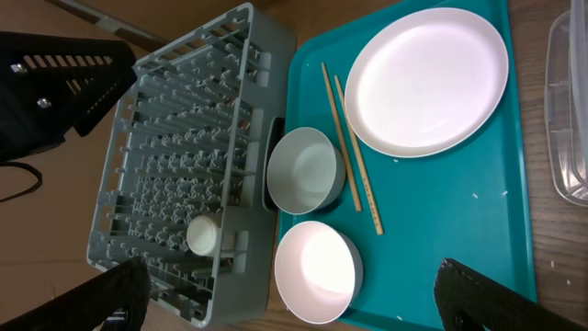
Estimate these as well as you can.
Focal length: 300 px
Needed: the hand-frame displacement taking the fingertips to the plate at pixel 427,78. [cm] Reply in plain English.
Estimate: 16.5 centimeters to the right, 1.5 centimeters up and 30.4 centimeters forward.

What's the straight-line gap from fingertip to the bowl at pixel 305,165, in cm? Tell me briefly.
The fingertips are 36.7 centimeters from the bowl at pixel 305,165.

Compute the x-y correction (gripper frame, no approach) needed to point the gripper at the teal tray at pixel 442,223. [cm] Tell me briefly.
Shift 16.5 centimeters to the right and 12.4 centimeters down.

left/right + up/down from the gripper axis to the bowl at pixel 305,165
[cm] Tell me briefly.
Go 2.0 centimeters to the right and 12.2 centimeters down.

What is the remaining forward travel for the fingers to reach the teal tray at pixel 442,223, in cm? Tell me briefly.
About 20.0 centimeters along the axis.

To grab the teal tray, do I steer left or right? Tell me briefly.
From what I can see, right.

